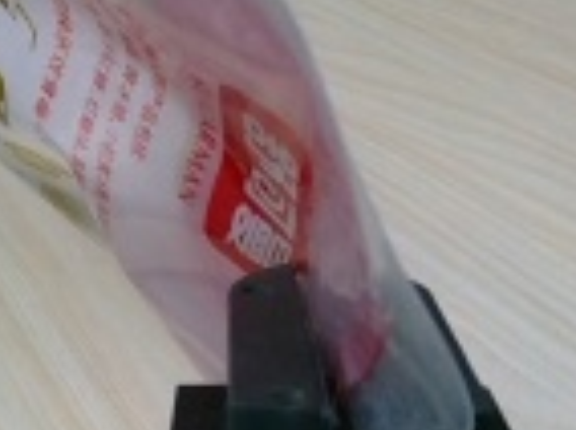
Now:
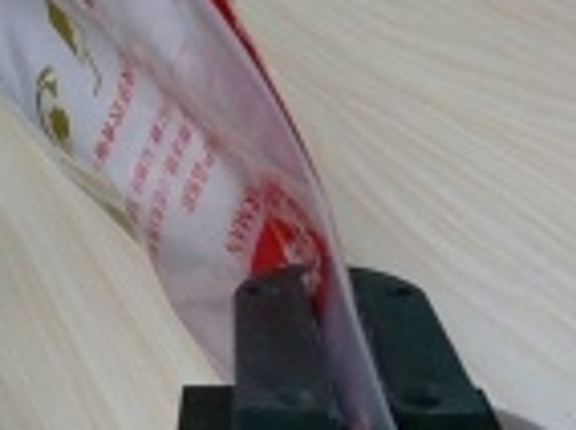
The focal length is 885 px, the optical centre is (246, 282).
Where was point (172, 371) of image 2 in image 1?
[75, 403]
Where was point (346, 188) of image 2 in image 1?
hidden
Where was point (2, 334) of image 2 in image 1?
out of view
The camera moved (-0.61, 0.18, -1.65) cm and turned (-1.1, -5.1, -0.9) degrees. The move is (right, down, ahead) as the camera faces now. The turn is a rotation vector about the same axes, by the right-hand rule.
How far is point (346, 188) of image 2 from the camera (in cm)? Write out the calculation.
Same point in image 1: hidden, so can't triangulate
Depth ~ 41.8 cm
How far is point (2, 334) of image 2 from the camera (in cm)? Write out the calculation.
Same point in image 1: out of view, so can't triangulate
Depth ~ 40.2 cm
